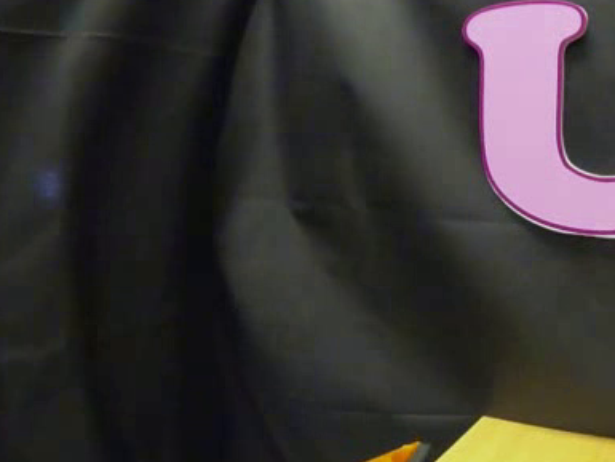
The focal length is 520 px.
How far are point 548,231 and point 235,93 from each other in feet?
1.777

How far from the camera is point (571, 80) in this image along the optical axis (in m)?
0.489

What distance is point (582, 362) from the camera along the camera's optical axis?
52.9 centimetres

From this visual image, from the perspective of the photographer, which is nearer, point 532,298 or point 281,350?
point 532,298

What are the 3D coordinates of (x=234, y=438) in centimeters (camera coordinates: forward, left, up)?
(88.2, 17.5, -41.1)

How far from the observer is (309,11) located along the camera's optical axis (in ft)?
2.358

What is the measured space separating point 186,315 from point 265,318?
0.134 meters

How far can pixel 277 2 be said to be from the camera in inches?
29.97

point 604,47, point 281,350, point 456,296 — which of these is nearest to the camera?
point 604,47

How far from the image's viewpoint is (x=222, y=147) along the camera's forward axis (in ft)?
2.667

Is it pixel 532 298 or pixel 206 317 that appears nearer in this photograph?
pixel 532 298

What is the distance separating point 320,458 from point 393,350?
31.0 centimetres

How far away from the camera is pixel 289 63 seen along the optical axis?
2.479ft

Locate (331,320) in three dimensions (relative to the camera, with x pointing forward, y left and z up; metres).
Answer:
(0.758, -0.031, -0.147)

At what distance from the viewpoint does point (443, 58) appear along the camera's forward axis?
0.593m

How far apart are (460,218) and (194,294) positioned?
45.4 centimetres

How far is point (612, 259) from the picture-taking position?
0.481 meters

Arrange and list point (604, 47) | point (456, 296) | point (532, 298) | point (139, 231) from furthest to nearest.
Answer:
point (139, 231), point (456, 296), point (532, 298), point (604, 47)

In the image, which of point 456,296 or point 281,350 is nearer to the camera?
point 456,296

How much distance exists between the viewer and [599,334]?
50.7 centimetres

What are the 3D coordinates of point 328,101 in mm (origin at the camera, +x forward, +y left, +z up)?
(713, -19, 203)

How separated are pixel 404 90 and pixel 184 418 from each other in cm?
66.5

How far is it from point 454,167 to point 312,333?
0.365 metres
